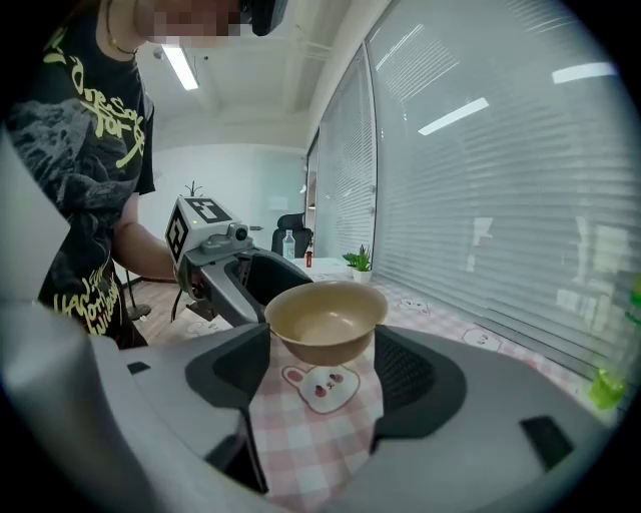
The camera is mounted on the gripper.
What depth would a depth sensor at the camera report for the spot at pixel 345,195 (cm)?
95.9cm

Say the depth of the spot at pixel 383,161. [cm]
57.9cm

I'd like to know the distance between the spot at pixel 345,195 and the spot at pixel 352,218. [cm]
20.0cm

